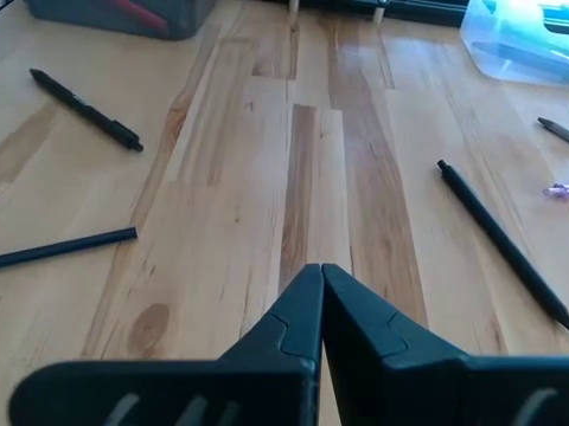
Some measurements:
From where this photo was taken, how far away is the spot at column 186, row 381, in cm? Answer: around 3.5 cm
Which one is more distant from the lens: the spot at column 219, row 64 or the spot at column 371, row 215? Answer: the spot at column 219, row 64
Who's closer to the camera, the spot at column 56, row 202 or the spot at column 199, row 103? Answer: the spot at column 56, row 202
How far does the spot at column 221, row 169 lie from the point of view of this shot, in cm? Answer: around 28.3 cm
